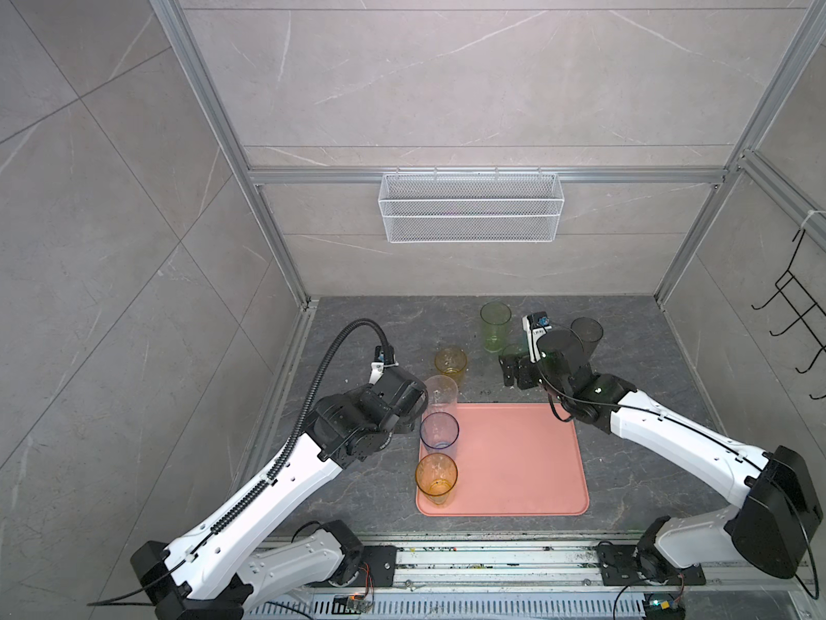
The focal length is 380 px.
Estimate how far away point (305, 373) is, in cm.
107.1
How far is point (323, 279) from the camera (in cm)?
121.7
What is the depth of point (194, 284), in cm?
78.3
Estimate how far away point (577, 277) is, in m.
1.221
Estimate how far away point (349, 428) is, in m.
0.458
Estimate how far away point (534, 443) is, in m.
0.912
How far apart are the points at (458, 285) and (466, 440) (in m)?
0.524
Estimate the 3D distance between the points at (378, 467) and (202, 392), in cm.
41.3
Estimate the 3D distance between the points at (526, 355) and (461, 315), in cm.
49.4
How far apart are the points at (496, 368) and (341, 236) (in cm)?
58.5
